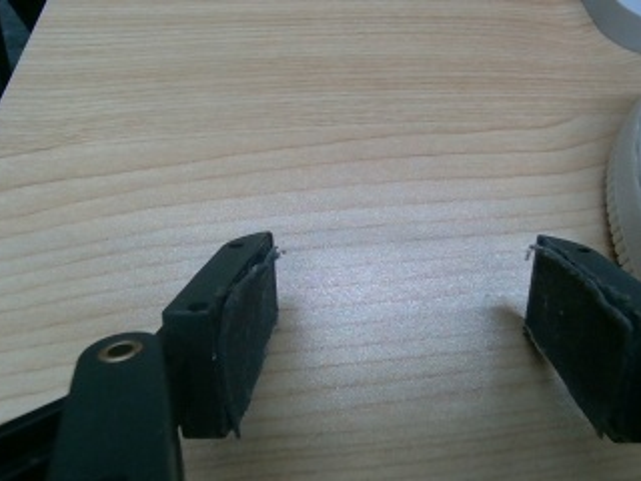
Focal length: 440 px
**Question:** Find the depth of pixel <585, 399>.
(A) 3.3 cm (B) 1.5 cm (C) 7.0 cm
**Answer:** C

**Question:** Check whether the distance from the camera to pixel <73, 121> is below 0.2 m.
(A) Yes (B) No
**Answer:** A

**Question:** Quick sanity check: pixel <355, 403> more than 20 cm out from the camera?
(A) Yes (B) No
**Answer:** B

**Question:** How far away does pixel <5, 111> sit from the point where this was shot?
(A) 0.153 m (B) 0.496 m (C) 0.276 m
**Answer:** A

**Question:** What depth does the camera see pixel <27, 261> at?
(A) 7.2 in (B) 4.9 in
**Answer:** B

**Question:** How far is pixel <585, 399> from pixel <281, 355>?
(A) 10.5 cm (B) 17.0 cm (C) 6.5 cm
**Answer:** C

